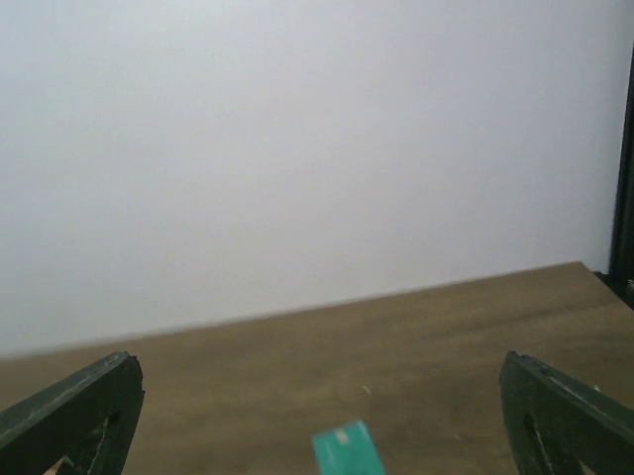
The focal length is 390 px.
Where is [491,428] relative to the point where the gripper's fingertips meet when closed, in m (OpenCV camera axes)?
(0.157, 0.137, 0.247)

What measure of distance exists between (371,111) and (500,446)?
0.359m

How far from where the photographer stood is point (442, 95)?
1.420 ft

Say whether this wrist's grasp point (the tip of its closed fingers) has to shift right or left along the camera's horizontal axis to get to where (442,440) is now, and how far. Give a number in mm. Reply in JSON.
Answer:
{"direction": "right", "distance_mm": 113}

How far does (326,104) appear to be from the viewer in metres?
0.445

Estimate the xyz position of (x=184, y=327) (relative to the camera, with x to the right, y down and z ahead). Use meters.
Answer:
(-0.207, 0.143, 0.613)

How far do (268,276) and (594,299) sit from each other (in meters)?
0.411

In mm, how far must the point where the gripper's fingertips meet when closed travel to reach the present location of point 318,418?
343

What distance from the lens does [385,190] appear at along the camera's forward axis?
49.1 cm

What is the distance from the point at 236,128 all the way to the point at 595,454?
45.6 cm

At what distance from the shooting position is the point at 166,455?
16.03 inches

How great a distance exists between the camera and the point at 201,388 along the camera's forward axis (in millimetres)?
482

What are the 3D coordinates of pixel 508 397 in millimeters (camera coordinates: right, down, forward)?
(47, 39, 92)

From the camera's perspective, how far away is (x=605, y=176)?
1.529ft

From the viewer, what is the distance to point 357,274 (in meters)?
0.554

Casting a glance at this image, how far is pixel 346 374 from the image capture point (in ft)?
1.452

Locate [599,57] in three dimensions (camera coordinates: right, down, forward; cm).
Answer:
(30.2, -19.1, 40.6)

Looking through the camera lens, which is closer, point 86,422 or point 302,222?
point 86,422

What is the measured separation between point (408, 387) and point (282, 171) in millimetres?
290

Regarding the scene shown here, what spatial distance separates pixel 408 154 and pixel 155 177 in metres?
0.324

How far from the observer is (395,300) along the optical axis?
0.538 meters

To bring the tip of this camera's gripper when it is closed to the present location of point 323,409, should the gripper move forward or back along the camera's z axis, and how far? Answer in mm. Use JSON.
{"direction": "forward", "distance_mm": 313}

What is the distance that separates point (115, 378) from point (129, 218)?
0.500 meters

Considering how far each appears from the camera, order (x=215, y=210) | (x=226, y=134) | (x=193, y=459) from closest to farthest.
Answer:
1. (x=193, y=459)
2. (x=226, y=134)
3. (x=215, y=210)

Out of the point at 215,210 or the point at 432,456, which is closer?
the point at 432,456

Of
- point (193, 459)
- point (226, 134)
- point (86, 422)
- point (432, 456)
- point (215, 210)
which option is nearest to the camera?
point (86, 422)

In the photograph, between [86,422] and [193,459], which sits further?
[193,459]
